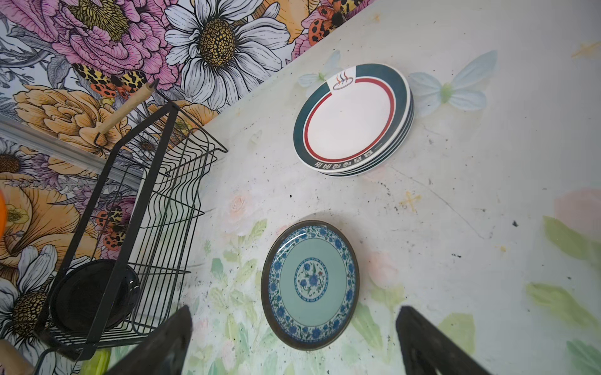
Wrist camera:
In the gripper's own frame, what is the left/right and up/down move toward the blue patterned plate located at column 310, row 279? right: 0.9in, down: 5.3in
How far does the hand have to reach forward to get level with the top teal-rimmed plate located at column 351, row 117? ~11.1in
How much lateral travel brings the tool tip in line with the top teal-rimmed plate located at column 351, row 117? right: 3.7in
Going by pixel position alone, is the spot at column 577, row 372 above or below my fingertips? below
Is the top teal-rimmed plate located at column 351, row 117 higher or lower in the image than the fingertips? higher
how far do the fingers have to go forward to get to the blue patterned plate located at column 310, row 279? ~5.9in
